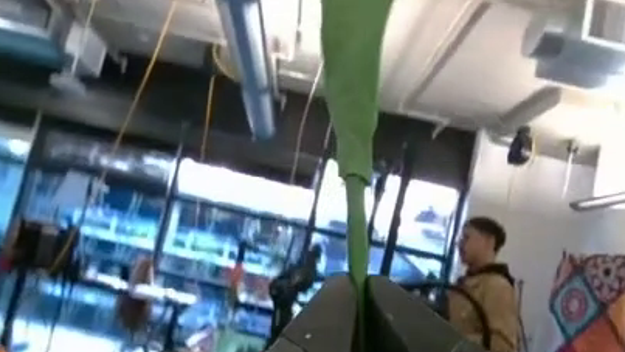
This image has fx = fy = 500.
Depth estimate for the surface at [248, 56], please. 143 in.
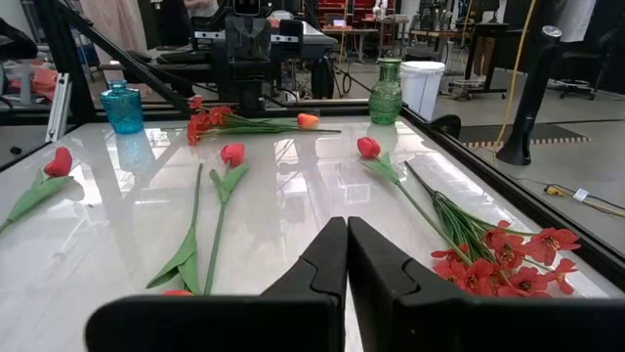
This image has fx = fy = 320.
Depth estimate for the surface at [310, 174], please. 18 in.
